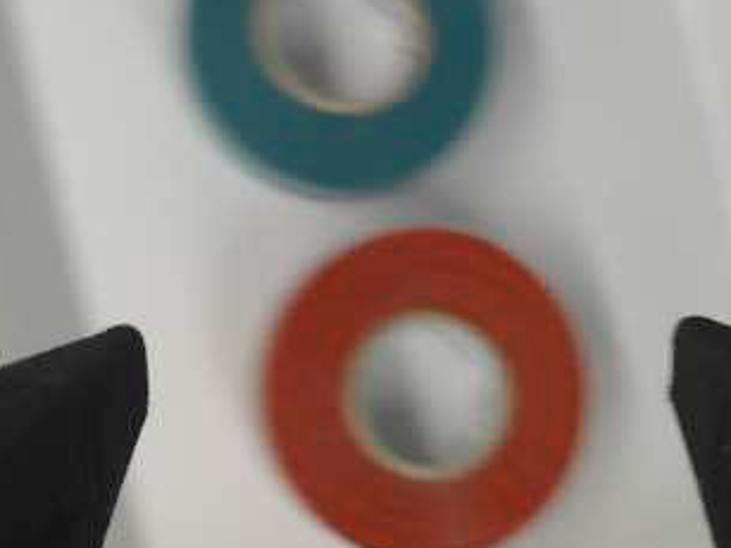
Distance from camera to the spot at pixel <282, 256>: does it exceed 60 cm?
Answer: no
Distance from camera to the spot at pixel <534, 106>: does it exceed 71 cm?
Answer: no
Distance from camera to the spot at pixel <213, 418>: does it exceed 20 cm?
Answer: yes
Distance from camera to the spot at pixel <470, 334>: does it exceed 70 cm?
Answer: no
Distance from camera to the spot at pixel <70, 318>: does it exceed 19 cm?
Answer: yes
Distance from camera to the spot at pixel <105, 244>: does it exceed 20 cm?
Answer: yes
